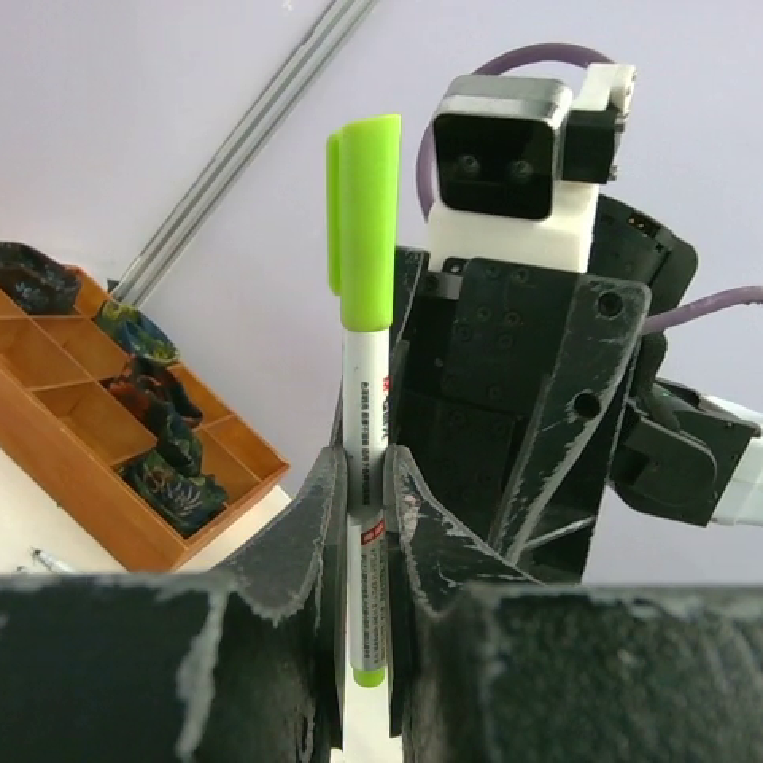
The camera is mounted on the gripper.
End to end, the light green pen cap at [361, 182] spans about 4.0 cm.
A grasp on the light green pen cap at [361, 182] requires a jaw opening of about 1.4 cm.
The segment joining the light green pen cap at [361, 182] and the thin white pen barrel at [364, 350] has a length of 3.4 cm.
